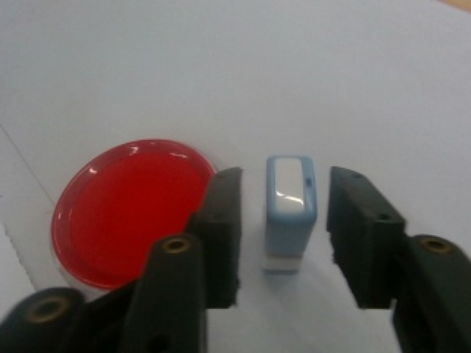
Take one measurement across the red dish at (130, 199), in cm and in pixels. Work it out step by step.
True span ~ 7.4 cm
Edges: (65, 268), (184, 145)
Span in the image = sqrt((184 - 65)**2 + (268 - 145)**2) = 171 px
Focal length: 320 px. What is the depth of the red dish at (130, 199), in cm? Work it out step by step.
Distance = focal length * true span / span in the image = 320 * 7.4 / 171 = 13.8 cm
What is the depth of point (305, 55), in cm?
22.0
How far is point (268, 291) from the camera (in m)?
0.14
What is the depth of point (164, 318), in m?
0.05
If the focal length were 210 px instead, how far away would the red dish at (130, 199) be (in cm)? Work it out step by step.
Distance = focal length * true span / span in the image = 210 * 7.4 / 171 = 9.1 cm
